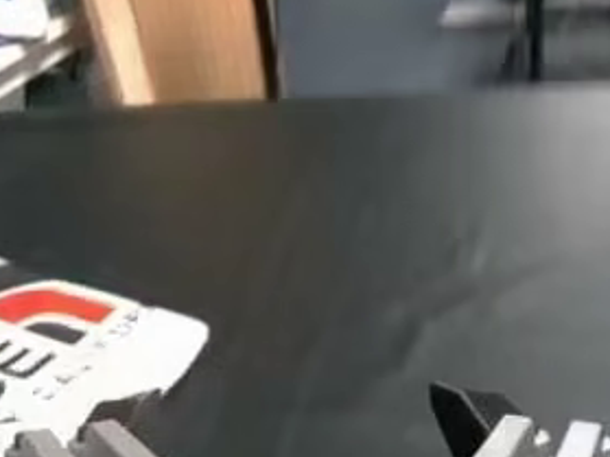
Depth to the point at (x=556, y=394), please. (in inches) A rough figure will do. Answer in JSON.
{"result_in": 13}
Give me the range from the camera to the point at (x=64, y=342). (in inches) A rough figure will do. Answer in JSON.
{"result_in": 15}
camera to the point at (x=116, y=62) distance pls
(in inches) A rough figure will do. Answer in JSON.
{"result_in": 49}
